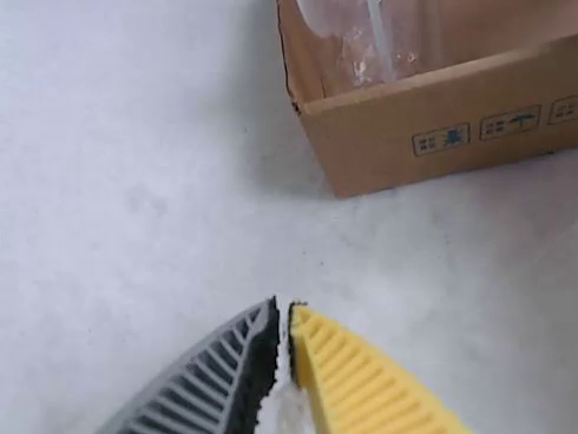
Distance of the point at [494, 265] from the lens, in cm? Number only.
18
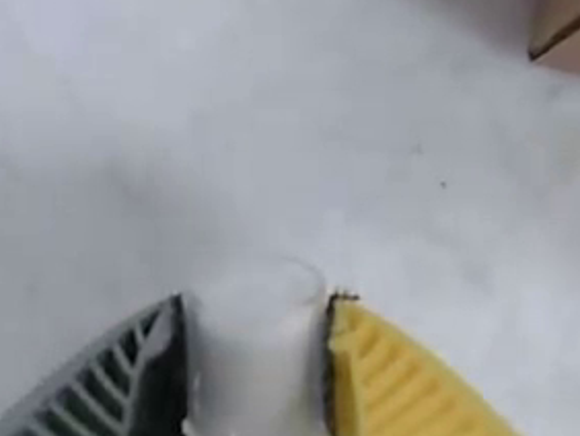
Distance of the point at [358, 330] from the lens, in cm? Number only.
13
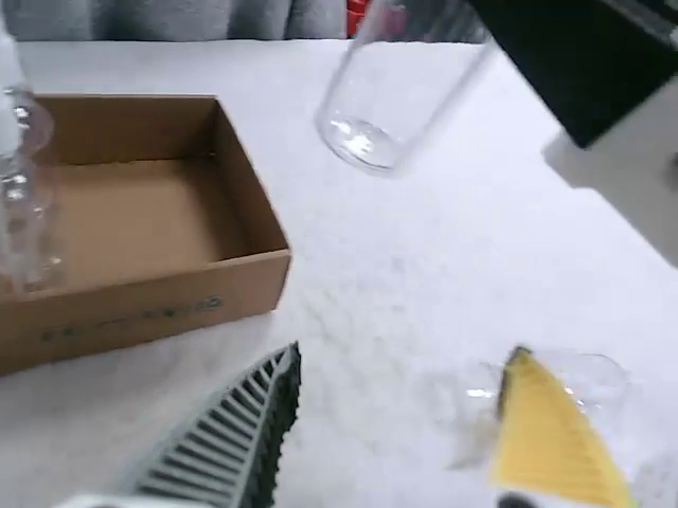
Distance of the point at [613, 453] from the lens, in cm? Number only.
27
